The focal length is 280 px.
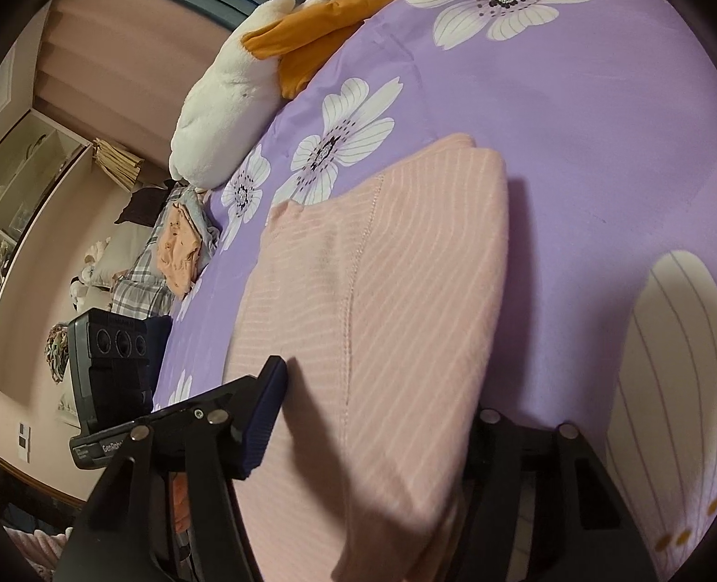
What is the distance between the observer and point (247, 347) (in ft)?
0.539

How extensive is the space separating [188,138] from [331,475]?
2.069 feet

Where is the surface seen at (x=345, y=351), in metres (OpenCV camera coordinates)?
(-0.005, 0.022, 0.100)

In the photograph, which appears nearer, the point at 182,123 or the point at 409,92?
the point at 409,92

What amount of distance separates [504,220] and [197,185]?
72.7 centimetres

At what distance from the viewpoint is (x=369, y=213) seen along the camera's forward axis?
0.131 meters

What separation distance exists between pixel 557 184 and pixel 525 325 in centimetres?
6.4

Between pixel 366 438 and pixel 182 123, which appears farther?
pixel 182 123

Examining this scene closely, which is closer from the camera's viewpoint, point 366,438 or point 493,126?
point 366,438

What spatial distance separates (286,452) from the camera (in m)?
0.102

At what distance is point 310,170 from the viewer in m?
0.327

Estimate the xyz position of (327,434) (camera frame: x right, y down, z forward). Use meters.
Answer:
(-0.011, 0.050, 0.090)

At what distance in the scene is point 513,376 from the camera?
0.083m

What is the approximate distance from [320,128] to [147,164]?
169.0cm

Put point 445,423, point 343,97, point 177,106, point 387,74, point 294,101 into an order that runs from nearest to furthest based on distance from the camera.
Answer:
point 445,423
point 387,74
point 343,97
point 294,101
point 177,106

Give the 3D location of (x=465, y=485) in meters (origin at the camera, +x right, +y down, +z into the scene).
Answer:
(0.031, 0.056, 0.063)

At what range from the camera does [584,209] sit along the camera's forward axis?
80 millimetres

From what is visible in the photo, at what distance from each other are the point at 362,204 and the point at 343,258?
33mm

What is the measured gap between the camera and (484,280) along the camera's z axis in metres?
0.078

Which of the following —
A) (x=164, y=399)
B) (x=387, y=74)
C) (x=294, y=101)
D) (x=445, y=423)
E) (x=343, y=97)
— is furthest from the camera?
(x=164, y=399)

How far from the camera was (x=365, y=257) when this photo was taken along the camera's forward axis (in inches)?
4.60

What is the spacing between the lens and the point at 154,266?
1.019 metres

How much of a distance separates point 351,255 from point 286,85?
0.439 metres
